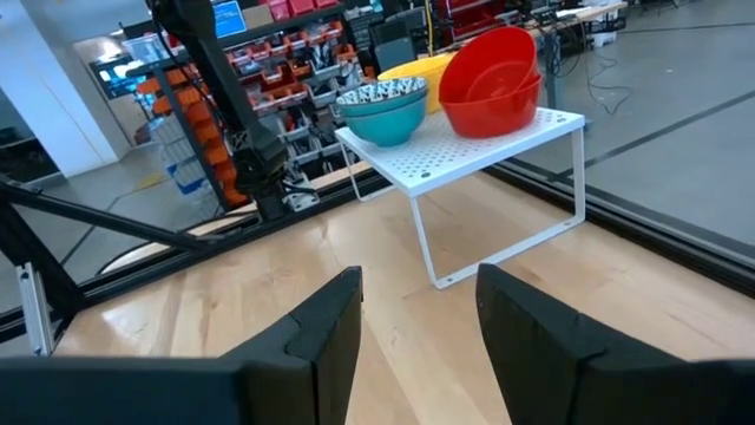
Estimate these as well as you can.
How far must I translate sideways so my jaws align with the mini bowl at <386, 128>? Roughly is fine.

left by 3 millimetres

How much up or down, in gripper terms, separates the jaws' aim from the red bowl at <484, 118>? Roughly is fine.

up by 8 millimetres

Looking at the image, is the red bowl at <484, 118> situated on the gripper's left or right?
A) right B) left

A

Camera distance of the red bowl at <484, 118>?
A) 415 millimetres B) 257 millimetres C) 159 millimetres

A

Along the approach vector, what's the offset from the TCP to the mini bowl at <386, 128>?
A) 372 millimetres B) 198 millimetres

A

